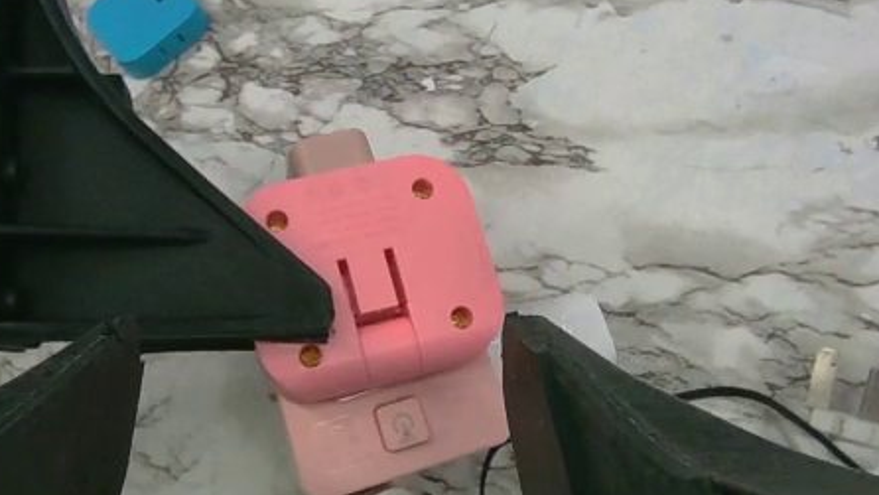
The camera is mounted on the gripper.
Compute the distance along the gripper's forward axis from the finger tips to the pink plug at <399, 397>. 1.7 centimeters
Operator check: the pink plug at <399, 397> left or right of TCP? Right
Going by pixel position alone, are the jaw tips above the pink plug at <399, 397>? Yes
